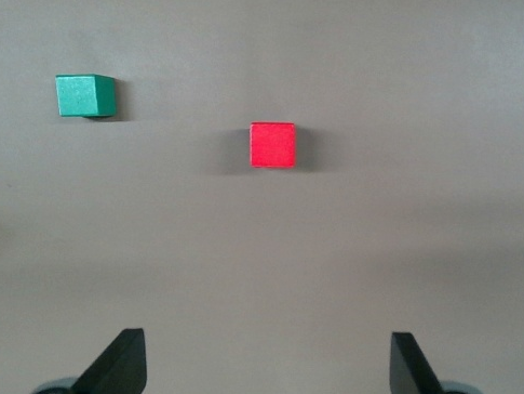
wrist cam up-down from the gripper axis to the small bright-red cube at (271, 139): up 3.2 inches
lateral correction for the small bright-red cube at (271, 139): left
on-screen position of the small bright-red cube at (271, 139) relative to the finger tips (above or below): above
